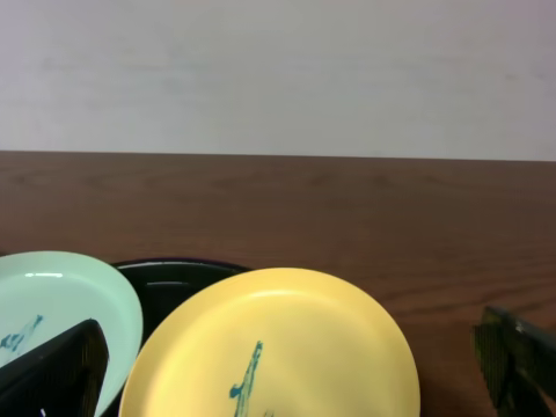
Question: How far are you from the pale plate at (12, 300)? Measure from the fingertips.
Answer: Around 0.297 m to the pale plate at (12, 300).

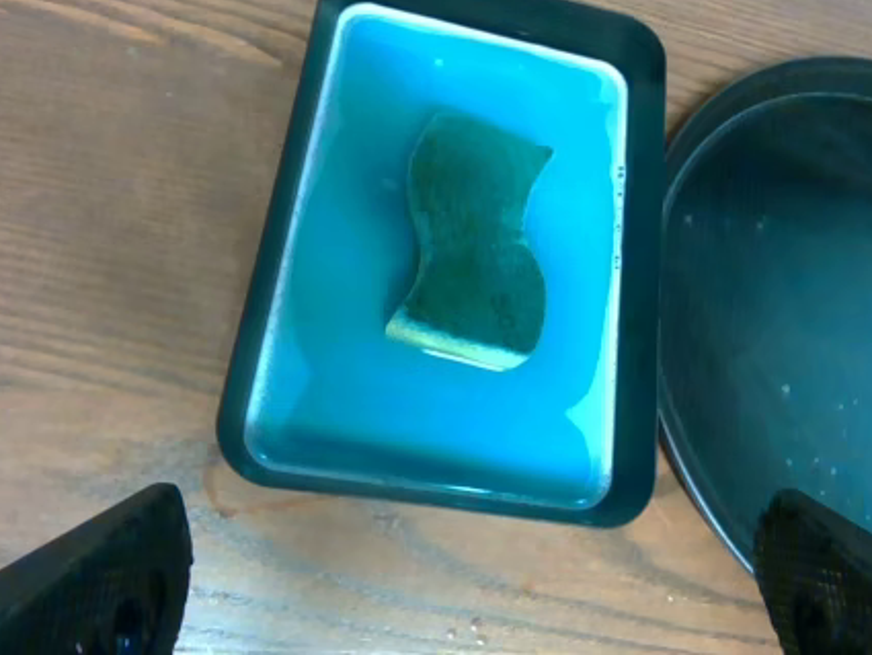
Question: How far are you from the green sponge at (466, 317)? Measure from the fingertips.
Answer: Around 0.207 m to the green sponge.

